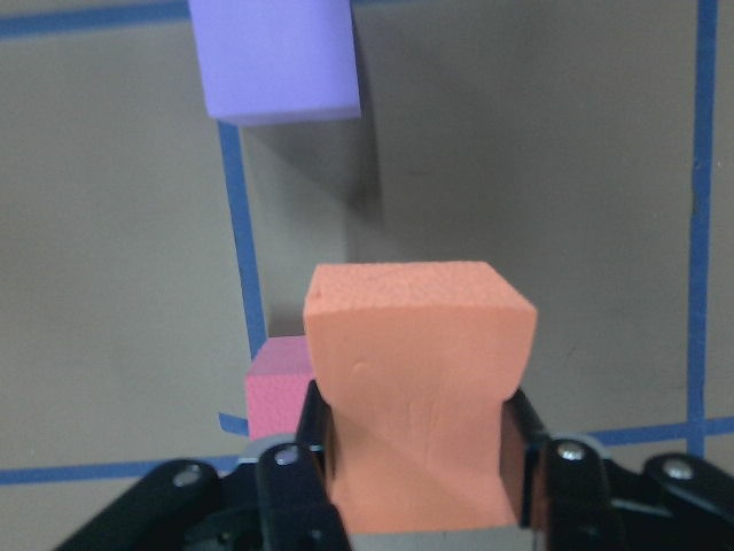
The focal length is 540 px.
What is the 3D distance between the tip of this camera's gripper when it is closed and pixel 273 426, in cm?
10.2

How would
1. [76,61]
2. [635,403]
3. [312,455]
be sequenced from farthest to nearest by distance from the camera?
[635,403], [76,61], [312,455]

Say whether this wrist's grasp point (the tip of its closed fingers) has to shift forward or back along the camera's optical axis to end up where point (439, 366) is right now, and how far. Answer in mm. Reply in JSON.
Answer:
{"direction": "back", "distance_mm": 24}

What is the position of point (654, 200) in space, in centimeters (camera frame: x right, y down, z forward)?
(14.4, -3.8, 27.8)

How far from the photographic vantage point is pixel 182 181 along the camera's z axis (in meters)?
0.275

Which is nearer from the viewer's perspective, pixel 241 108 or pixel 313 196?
pixel 241 108

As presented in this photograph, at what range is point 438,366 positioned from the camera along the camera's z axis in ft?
0.443

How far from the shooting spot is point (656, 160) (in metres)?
0.274

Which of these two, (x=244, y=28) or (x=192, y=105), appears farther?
(x=192, y=105)

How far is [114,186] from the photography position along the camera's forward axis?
276 mm

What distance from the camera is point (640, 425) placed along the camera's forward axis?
0.997 feet

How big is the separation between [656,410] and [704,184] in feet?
0.415

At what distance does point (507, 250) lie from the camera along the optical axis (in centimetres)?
28.3

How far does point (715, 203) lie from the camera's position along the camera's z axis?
0.278m

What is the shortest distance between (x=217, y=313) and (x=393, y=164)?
0.405 feet

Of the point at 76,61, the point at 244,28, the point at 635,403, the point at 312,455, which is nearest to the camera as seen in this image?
the point at 312,455

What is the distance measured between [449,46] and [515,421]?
0.199 metres

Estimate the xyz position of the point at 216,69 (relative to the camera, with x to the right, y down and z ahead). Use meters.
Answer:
(-0.061, -0.077, 0.203)

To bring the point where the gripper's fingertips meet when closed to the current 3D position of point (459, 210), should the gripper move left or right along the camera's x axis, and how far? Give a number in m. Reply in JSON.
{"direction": "right", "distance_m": 0.032}

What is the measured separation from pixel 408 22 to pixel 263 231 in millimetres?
126

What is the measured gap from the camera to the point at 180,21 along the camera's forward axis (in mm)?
260

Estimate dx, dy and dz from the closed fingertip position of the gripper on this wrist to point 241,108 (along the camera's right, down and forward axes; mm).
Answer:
(-63, -102, 47)

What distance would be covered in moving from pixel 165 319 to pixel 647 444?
0.917 feet

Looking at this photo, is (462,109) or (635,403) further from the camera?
(635,403)

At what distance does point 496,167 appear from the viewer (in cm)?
27.4

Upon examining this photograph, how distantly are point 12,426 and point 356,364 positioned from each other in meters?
0.271

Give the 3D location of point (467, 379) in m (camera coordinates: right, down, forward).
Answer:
(0.023, 0.027, 0.136)
